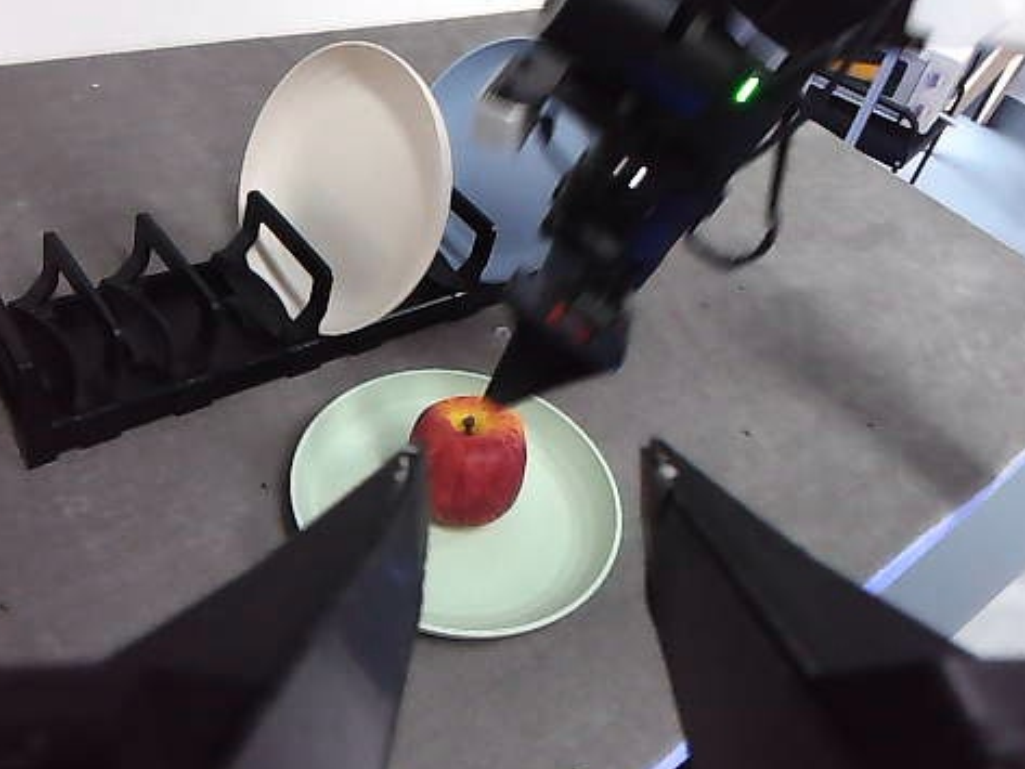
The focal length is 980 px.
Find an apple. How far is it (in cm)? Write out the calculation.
Position in the image: (475, 455)
Edges: (469, 397), (469, 527)
Apparent span = 527 - 397 = 130 px
Physical span: about 7.5 cm
Depth = focal length * physical span / apparent span = 980 * 7.5 / 130 = 56.5 cm
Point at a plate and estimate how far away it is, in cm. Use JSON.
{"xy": [551, 553], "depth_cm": 58.9}
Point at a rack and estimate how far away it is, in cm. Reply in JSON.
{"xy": [89, 360], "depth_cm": 61.1}
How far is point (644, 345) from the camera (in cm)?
77.8
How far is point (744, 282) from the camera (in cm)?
88.0
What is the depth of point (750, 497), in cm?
67.8
